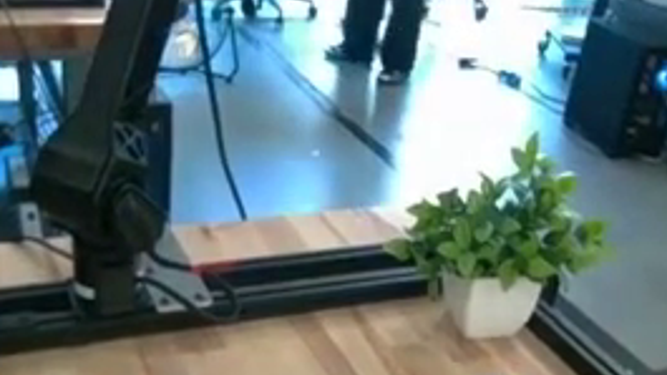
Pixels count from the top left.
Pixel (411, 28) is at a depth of 430.6 centimetres.
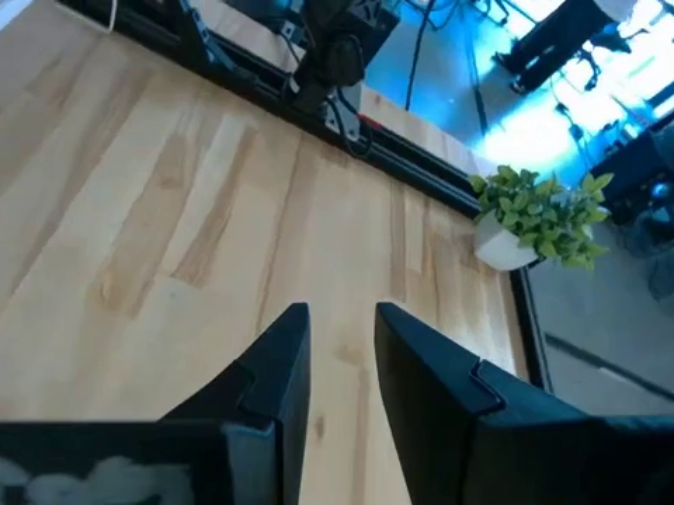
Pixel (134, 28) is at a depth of 51.3 centimetres.
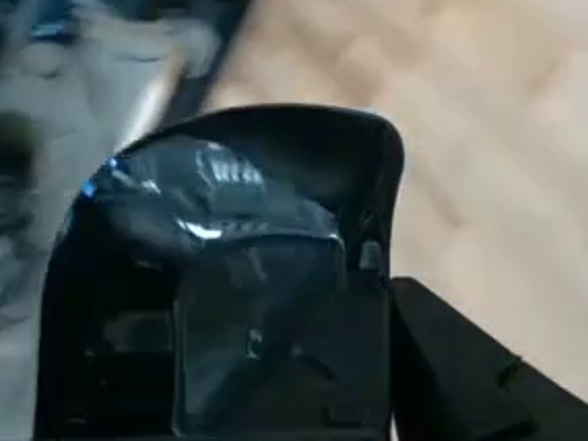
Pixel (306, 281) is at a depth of 12.1 centimetres.
